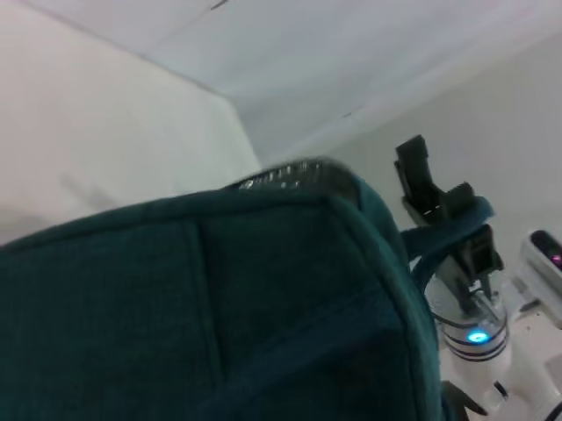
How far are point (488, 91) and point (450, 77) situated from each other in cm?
17.3

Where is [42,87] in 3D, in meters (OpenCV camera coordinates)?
(-0.182, -0.099, 0.423)

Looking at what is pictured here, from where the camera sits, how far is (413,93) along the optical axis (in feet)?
4.218

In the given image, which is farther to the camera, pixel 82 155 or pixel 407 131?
pixel 407 131

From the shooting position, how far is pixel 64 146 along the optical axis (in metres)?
0.415

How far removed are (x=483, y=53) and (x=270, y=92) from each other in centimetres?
58.1

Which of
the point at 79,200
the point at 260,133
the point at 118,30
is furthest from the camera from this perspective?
the point at 260,133

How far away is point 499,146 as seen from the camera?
140.4 centimetres

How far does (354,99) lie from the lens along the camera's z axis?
1121 millimetres

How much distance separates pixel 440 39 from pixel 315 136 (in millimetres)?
409

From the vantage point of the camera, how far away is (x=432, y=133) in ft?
4.756

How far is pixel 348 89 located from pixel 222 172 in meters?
0.437

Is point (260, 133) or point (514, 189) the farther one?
point (514, 189)

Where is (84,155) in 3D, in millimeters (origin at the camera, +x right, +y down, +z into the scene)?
(-153, -46, 433)

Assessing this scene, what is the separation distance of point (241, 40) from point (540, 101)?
3.277 ft

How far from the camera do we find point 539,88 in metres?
1.359

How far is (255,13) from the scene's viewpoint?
608 millimetres

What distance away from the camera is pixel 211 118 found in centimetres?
74.2

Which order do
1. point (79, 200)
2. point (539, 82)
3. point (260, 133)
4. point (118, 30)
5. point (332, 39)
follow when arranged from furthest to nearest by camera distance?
point (539, 82) > point (260, 133) > point (332, 39) > point (118, 30) > point (79, 200)

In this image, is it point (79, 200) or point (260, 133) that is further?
point (260, 133)

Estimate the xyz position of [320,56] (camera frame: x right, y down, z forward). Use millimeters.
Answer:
(69, -237, 811)

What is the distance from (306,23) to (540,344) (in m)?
1.280

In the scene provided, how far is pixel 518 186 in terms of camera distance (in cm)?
140.4
